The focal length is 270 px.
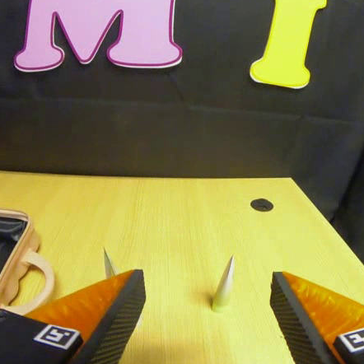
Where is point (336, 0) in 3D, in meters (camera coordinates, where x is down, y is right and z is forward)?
(-0.488, 0.364, 0.403)

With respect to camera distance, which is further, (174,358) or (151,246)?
(151,246)

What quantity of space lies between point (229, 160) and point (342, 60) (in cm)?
41.9

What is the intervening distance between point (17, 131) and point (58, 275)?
40.6 cm

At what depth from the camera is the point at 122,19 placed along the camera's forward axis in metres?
0.407

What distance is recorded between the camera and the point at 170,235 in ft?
1.633

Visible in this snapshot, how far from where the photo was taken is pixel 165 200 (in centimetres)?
59.7

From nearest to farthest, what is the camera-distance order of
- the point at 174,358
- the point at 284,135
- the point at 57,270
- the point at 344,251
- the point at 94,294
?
the point at 94,294
the point at 174,358
the point at 57,270
the point at 344,251
the point at 284,135

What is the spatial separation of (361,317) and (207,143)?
564mm

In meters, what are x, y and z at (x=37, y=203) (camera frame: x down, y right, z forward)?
(0.064, -0.340, 0.554)

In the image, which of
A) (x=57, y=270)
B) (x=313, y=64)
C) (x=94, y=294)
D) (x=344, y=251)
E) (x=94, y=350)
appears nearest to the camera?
(x=94, y=350)

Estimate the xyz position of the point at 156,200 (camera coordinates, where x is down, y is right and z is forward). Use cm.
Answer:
(4.8, -5.9, 59.7)

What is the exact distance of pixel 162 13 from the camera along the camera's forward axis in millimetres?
408

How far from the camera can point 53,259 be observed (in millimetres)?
420

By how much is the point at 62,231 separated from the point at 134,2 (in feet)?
1.719

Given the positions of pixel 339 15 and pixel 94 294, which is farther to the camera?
pixel 339 15

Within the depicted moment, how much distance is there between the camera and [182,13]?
413mm

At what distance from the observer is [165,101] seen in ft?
1.751

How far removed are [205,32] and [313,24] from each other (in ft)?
0.854

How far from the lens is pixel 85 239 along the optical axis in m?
0.474

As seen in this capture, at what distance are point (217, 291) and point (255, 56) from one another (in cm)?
50.5

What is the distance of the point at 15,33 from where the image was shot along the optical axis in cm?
38.0
